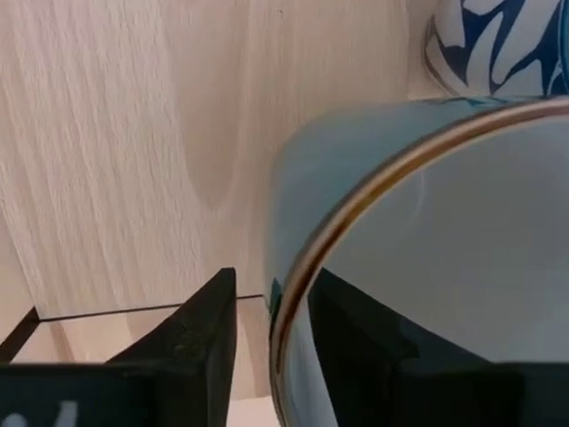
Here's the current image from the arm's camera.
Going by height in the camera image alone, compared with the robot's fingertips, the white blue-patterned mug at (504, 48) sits higher.
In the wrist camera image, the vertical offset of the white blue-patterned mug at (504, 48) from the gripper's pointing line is 64mm up.
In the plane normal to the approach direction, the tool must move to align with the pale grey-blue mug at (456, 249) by 63mm right and 0mm up.
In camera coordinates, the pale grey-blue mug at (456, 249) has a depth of 129mm.
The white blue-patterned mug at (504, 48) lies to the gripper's right.
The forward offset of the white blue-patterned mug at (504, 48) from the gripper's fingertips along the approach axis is 51mm.
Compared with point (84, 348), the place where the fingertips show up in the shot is higher.
